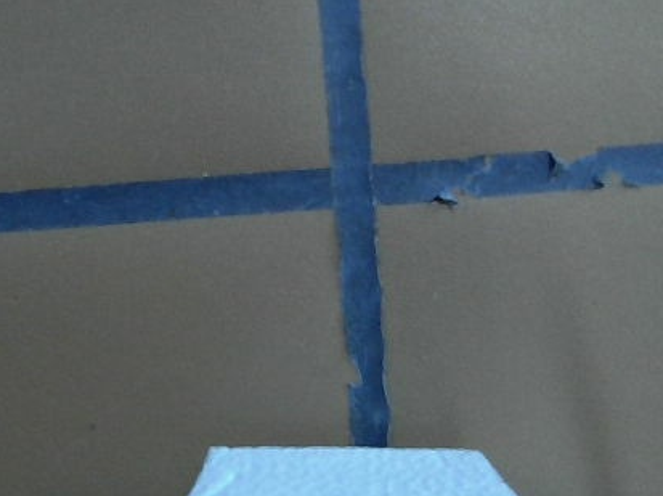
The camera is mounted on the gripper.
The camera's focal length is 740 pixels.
Please tell me the depth of the surface at (641, 254) as seen from the camera.
=> Close to 18.0 cm.
Tell me the distance from the viewpoint to the surface at (493, 7).
=> Somewhere near 18.2 cm.
Tell me how far into the scene the surface at (440, 153) sits, measured from the camera.
=> Maybe 17.9 cm.
